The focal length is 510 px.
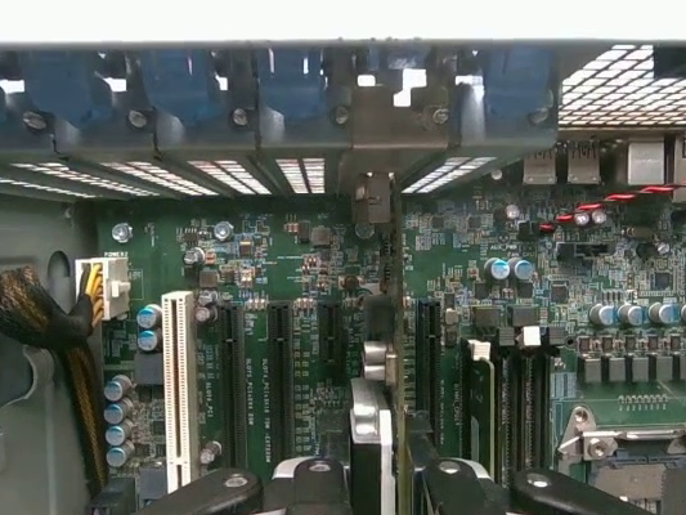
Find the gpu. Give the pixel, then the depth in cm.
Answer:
[372,442], 12.5 cm

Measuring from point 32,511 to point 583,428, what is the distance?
21.6 centimetres

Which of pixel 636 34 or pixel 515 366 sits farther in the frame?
pixel 515 366

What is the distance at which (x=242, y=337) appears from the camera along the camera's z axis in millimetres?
207

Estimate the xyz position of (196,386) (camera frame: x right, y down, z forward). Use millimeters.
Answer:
(-61, 54, 210)

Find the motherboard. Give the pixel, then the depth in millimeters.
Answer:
(658, 268), 217 millimeters

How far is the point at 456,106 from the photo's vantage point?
0.104 metres

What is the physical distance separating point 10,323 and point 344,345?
0.392ft

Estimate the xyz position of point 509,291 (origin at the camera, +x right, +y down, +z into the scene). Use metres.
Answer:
(0.070, 0.014, 0.214)

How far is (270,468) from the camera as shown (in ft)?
0.697

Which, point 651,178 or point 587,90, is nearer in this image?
point 587,90

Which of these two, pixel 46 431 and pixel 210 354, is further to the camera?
pixel 210 354

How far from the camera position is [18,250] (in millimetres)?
168

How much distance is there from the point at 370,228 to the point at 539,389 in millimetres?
98

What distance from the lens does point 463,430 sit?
0.701 feet

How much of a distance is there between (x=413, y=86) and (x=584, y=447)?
7.17 inches

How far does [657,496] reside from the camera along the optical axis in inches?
8.53

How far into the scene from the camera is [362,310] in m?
0.213

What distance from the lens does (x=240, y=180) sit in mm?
157
